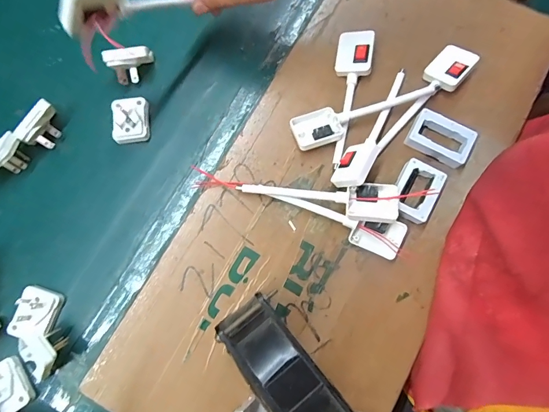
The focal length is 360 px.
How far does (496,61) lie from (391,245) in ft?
0.796

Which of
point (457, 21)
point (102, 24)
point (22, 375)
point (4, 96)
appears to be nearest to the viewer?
point (102, 24)

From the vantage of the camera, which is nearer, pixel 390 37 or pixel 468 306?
pixel 468 306

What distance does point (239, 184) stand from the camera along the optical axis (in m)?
0.378

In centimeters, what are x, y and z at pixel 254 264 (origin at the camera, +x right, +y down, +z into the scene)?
(-2.0, 5.9, 36.4)

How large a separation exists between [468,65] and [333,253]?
245 mm

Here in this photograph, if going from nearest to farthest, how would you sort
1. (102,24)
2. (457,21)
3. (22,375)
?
(102,24)
(22,375)
(457,21)

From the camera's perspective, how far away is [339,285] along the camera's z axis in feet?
1.198

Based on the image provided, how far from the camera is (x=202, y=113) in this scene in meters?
0.398

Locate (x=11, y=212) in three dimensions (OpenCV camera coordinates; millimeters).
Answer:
(-278, 7, 365)

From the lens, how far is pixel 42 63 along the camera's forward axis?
399 mm

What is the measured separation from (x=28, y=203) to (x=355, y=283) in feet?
1.149

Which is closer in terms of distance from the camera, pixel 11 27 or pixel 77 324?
pixel 77 324

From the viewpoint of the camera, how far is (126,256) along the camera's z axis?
1.199ft

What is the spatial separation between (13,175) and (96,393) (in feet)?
0.791

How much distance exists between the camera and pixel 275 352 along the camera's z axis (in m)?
0.242

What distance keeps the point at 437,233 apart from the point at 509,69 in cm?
20.4

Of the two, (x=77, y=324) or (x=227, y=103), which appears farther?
(x=227, y=103)

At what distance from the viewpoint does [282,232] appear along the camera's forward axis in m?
0.373

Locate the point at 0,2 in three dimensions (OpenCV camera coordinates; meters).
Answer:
(-0.326, -0.242, 0.411)

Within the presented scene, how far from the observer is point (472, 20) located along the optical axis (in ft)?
1.417

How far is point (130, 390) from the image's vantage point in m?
0.333

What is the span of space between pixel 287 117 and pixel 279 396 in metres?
0.273
